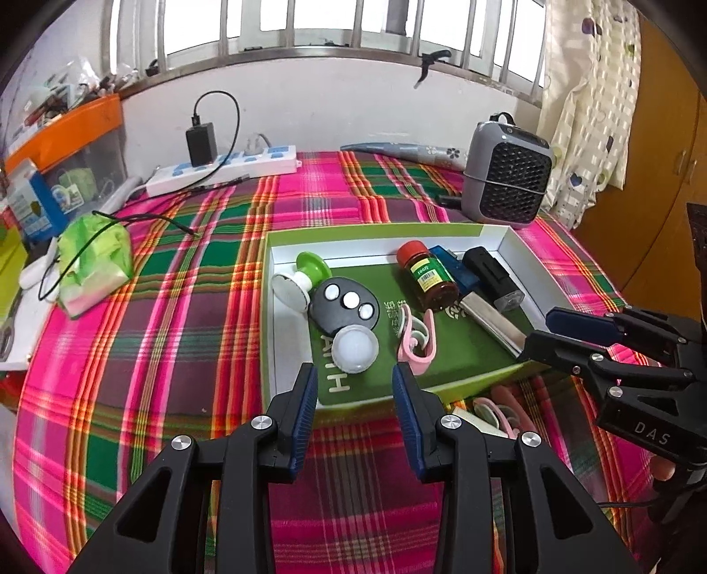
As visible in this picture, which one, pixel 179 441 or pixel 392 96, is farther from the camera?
pixel 392 96

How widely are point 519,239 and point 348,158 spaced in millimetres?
322

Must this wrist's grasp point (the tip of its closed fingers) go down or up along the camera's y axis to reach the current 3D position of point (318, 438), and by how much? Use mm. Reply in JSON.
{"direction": "down", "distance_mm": 43}

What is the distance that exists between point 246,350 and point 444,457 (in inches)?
5.71

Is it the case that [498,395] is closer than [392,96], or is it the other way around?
[498,395]

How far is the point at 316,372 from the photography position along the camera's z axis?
113 millimetres

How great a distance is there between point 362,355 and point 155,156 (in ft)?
2.08

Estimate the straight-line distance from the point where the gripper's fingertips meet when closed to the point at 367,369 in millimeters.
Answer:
40

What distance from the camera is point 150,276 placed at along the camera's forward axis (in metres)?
0.21

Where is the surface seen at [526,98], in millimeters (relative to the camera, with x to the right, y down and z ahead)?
(508, -589, 505)

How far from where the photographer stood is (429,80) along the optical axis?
0.46 metres

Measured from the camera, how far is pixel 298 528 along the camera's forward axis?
0.10 m

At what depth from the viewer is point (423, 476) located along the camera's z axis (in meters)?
0.07

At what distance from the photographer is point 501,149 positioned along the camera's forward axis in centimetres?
22.8

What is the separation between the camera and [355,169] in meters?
0.39

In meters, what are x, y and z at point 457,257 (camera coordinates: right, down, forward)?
(0.103, -0.043, 0.253)

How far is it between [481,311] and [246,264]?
202 millimetres

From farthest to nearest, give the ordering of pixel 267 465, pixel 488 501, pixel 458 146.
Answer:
pixel 458 146
pixel 267 465
pixel 488 501

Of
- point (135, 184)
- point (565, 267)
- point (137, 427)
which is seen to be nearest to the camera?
point (137, 427)

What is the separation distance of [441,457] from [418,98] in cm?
67.9

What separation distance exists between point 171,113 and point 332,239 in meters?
0.53

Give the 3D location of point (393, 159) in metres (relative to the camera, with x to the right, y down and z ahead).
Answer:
(0.074, -0.255, 0.443)

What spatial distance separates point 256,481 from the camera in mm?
53

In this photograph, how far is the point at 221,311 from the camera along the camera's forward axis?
0.19 metres

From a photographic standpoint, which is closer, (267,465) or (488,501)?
(488,501)

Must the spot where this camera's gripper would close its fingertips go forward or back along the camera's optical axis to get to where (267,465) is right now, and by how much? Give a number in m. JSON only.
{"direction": "back", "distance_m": 0.066}

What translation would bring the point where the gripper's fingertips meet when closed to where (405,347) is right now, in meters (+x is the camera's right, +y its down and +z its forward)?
(0.032, -0.006, 0.030)
